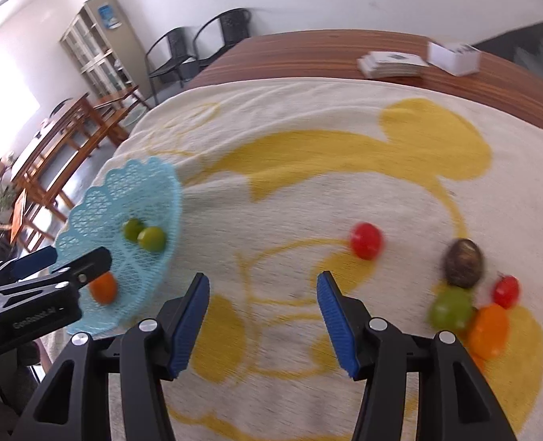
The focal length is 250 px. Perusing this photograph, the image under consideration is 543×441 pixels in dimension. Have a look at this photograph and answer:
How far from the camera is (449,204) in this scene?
18.5cm

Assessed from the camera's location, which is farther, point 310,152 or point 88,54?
point 88,54

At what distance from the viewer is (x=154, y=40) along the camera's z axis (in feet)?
7.25

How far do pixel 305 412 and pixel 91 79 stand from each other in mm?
5027

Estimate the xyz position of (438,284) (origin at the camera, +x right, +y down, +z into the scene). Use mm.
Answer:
(130, 50, 155)

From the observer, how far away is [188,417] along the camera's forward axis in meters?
0.14

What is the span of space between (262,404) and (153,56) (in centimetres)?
355.3

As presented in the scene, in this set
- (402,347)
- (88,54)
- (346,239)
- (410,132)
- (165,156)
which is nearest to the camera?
(402,347)

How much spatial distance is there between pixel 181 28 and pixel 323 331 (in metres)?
2.94

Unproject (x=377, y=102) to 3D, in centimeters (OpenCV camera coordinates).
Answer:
(14.6, -15.9, 28.3)

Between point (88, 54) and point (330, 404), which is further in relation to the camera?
point (88, 54)

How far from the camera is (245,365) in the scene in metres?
0.16

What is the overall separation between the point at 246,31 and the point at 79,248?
2157 mm

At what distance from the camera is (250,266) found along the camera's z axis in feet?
0.69

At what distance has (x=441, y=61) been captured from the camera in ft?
0.99

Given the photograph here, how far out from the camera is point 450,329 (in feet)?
0.40

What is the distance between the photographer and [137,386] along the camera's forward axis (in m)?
0.05

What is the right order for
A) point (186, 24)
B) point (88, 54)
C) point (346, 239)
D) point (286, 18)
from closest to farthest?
point (346, 239), point (286, 18), point (186, 24), point (88, 54)

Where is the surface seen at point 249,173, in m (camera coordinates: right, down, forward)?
(-0.024, -0.051, 0.266)

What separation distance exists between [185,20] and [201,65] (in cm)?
76.9

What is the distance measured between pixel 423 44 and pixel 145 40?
334.6cm

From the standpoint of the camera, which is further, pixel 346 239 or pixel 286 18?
pixel 286 18

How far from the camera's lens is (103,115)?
7.866ft
